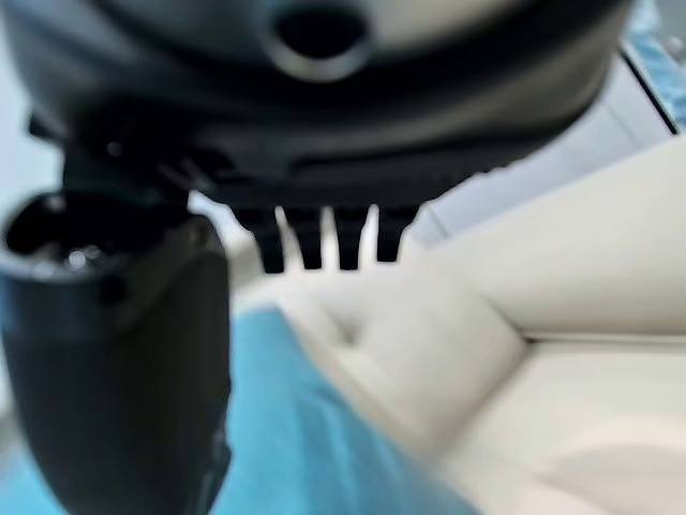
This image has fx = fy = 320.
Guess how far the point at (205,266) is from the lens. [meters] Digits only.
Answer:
0.07
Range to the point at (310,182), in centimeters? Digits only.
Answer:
6
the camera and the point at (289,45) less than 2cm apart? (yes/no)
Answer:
no
